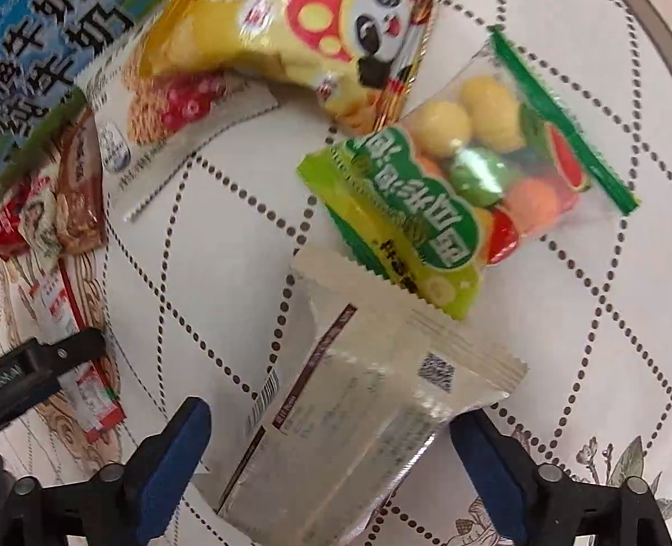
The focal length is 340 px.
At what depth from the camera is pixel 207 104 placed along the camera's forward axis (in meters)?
0.13

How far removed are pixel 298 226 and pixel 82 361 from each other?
0.442ft

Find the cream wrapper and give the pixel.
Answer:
(359,420)

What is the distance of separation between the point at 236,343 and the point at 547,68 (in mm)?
160

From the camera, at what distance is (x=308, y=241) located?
0.11 metres

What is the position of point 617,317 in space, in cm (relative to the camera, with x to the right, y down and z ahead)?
(10.0, 1.3, 9.0)

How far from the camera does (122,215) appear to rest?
14.7 cm

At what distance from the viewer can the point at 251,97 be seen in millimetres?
123

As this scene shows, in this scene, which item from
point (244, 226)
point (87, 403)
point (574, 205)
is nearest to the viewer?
point (574, 205)

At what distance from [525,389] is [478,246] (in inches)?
2.08

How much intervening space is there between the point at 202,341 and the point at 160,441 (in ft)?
0.19

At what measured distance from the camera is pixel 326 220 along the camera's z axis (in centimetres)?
11.3

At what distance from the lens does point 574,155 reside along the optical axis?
0.09m

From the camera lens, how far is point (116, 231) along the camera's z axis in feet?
0.49

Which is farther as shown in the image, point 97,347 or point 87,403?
point 87,403

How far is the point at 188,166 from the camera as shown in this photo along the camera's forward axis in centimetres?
13.3

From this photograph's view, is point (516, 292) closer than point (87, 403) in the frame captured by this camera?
Yes

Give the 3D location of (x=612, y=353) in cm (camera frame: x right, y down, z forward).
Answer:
(9.9, 2.6, 9.0)
